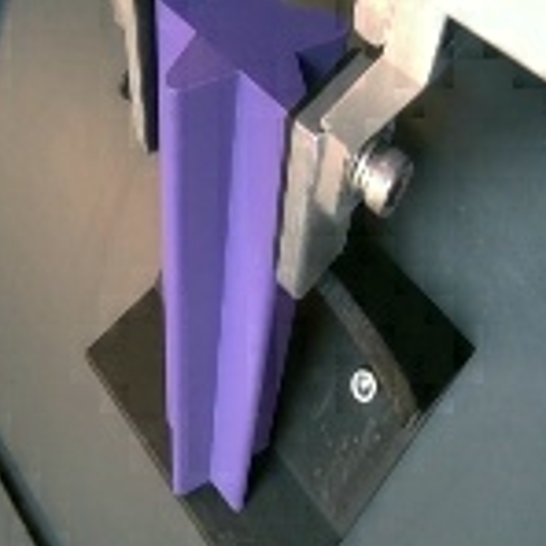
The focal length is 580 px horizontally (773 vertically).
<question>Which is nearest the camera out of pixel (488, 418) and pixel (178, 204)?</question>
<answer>Pixel (178, 204).</answer>
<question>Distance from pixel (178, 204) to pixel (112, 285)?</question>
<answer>16.8 centimetres.</answer>
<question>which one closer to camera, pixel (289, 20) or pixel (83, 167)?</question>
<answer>Pixel (289, 20).</answer>
